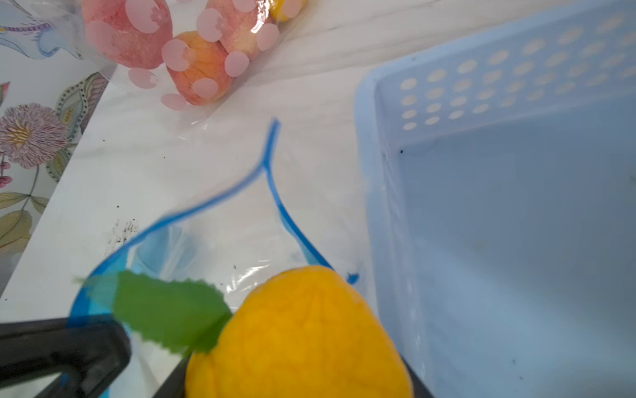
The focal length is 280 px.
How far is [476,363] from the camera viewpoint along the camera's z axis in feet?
0.597

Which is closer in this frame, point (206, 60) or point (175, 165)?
point (206, 60)

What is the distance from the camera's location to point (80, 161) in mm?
367

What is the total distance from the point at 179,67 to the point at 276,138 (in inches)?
3.91

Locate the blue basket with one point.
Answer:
[376, 183]

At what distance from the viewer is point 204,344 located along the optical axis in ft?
0.242

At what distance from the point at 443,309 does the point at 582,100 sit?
146 millimetres

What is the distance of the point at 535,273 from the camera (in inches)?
7.24

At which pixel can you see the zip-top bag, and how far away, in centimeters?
(201,244), 26.8 centimeters

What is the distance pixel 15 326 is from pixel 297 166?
0.667ft

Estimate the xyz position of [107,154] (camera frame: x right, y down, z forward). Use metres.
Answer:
(-0.280, -0.055, 0.350)

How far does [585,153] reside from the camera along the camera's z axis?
189 millimetres

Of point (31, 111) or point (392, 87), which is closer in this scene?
point (392, 87)

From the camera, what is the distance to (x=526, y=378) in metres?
0.174

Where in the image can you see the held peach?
[297, 368]

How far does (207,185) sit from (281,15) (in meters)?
0.163

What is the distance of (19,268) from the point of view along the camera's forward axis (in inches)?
14.09

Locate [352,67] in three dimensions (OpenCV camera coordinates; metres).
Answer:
(0.029, -0.109, 0.261)

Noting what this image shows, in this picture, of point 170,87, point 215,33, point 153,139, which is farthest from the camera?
point 153,139

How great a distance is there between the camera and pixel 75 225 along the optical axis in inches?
13.37
